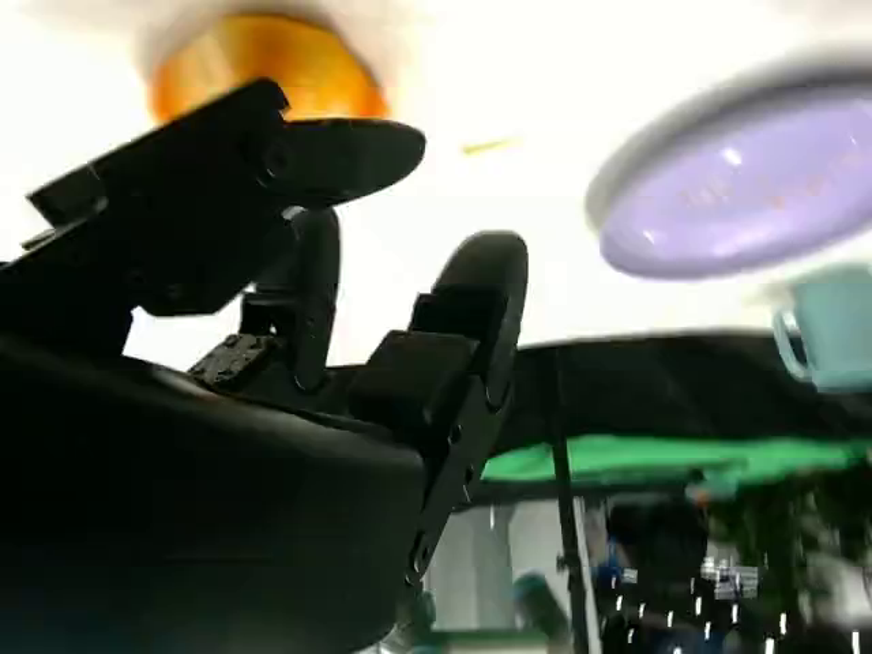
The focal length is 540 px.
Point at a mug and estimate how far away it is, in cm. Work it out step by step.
Location: (831, 309)
Opposite edges: (822, 273), (822, 390)
Apparent span = 390 - 273 = 117 px
True span: about 11.3 cm
Depth = focal length * true span / apparent span = 540 * 11.3 / 117 = 52.2 cm
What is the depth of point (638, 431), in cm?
86.8
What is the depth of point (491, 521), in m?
1.68
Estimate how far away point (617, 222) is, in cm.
35.6
